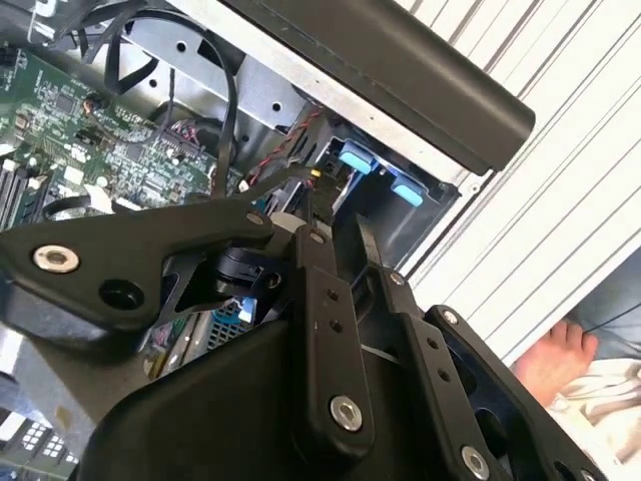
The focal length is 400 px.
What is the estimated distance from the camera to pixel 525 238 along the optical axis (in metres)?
0.402

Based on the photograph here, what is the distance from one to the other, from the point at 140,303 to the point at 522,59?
0.363 m

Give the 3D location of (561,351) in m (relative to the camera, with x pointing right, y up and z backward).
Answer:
(0.364, -0.168, -0.591)

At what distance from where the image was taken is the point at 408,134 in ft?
0.583

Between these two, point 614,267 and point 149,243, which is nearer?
point 149,243

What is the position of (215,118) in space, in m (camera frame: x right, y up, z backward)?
(-0.082, 0.096, -0.312)

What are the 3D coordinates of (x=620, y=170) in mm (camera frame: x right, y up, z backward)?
(285, 65, -371)

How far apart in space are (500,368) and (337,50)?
131 mm

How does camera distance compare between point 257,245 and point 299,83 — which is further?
point 299,83

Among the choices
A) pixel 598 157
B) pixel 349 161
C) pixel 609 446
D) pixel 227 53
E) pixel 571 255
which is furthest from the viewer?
pixel 609 446

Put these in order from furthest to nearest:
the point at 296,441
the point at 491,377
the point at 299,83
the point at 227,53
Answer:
the point at 227,53
the point at 299,83
the point at 491,377
the point at 296,441

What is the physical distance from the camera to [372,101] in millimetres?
171

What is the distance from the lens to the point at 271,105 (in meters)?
0.236

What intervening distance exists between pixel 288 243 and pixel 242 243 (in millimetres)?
19

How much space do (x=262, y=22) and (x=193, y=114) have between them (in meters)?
0.186

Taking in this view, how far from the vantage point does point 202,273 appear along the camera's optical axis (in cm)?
10.4

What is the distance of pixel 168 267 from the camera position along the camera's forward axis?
86 millimetres

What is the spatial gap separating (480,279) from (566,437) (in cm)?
35.4

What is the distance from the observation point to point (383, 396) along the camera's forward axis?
0.080 meters

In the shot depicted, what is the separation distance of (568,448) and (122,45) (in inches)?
13.74

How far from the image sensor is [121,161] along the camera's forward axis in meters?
0.324

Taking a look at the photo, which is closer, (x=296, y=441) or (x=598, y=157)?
(x=296, y=441)

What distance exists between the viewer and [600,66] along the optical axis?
32.9 cm
